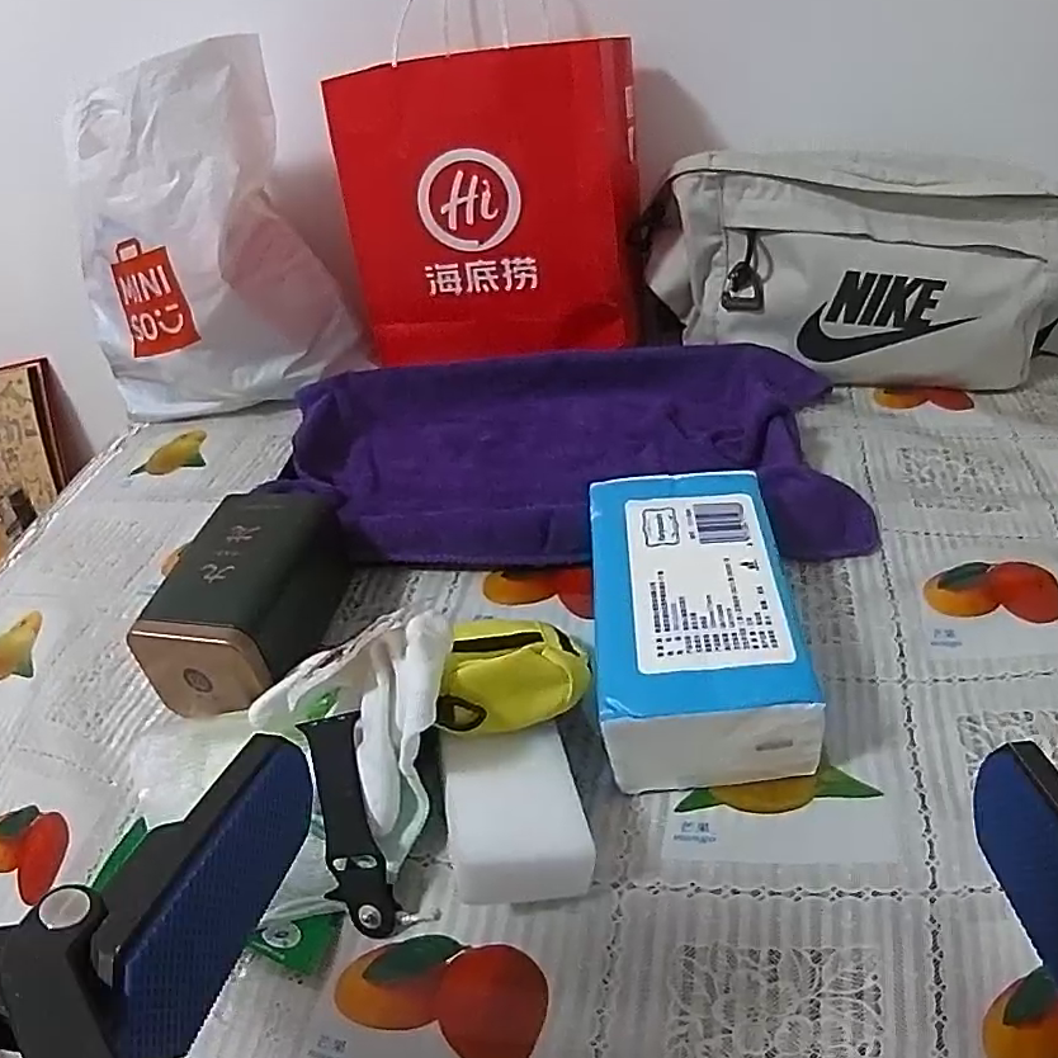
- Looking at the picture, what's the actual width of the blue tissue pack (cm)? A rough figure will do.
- 9 cm.
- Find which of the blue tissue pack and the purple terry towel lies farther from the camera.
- The purple terry towel.
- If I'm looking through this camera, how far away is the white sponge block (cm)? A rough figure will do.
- 27 cm.
